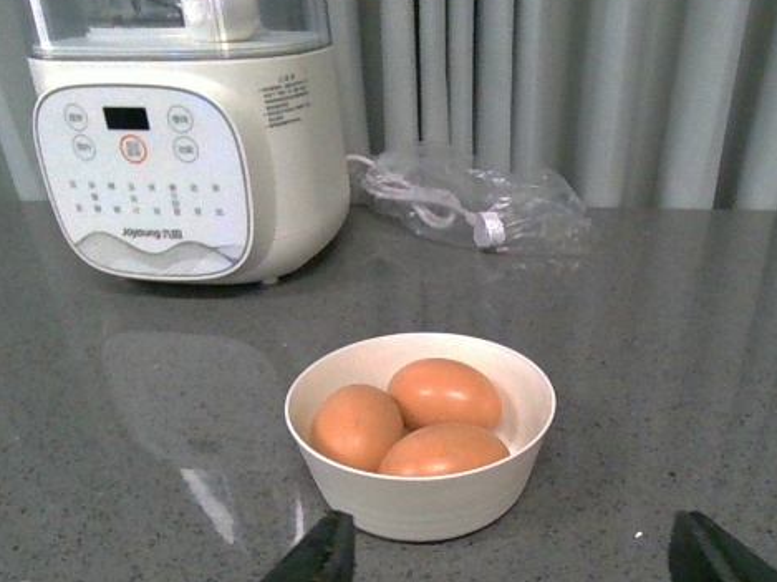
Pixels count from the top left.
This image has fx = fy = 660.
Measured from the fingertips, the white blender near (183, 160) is 42 cm away.
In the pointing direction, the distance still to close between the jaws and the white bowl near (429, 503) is 12 cm.
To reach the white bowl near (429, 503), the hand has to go left.
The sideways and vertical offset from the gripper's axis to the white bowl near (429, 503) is 1 cm to the left and 10 cm down.
